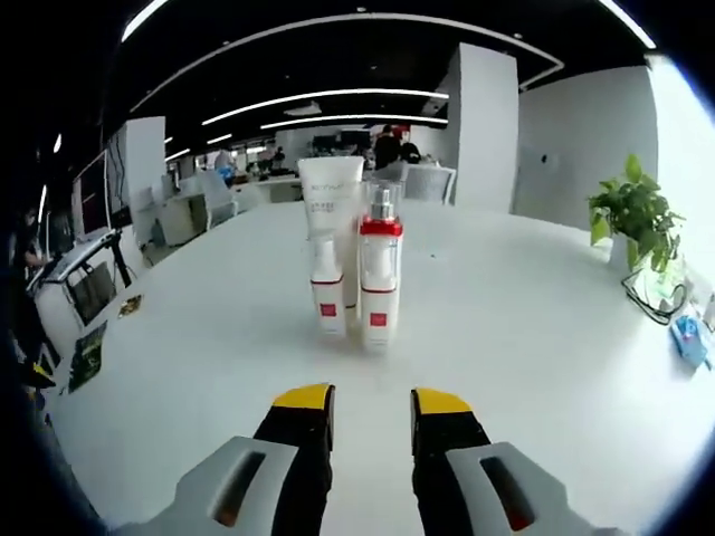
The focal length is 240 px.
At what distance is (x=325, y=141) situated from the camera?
4.655m

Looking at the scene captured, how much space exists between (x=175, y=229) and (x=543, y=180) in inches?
196.21

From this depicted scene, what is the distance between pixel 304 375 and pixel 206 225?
370.6cm

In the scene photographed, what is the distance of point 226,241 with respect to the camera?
54.9cm

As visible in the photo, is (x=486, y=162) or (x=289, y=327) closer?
(x=289, y=327)

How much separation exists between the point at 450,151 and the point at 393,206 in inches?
110.13

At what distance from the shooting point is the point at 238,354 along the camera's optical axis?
22.4 centimetres

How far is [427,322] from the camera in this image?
28.3 cm

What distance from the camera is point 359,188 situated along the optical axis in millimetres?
195

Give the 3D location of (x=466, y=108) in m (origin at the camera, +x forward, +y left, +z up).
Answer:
(1.910, -1.013, 1.853)

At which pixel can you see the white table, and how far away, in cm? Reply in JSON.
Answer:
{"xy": [536, 335], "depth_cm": 25.1}

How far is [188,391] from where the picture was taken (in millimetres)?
169

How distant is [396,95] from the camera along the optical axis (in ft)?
12.891

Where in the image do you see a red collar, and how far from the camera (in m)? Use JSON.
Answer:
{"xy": [380, 229], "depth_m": 0.195}

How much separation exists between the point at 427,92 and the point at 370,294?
5.242m

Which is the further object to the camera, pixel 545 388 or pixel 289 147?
pixel 289 147

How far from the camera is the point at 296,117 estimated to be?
14.664ft

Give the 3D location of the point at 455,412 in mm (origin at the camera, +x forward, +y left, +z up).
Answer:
(79, -33, -52)

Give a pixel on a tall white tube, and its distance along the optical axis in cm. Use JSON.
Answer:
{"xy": [331, 201], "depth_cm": 19.8}

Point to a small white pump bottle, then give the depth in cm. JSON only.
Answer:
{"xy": [327, 293], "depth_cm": 20.7}

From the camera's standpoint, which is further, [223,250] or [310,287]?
[223,250]

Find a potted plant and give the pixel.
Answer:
(637, 218)
